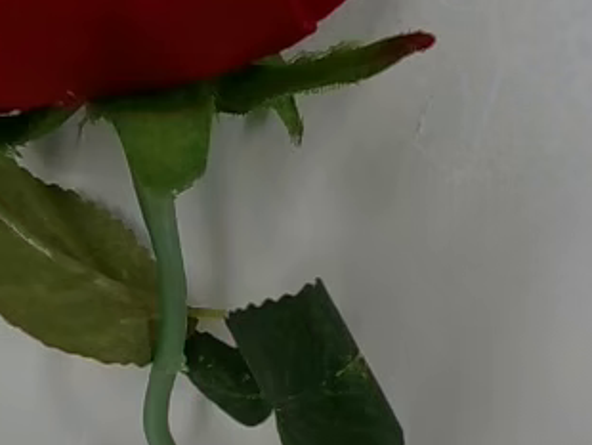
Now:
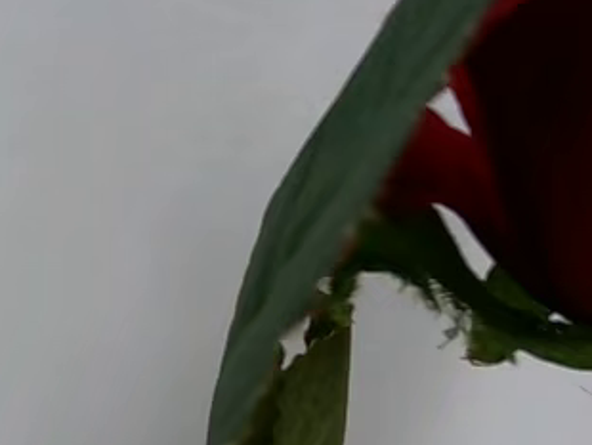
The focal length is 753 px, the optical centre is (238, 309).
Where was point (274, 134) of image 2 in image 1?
out of view
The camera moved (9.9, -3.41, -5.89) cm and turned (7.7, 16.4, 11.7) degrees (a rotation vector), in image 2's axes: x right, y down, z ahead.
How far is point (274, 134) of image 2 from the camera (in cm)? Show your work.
In image 1: out of view, so can't triangulate
Depth by eye ≈ 25.4 cm
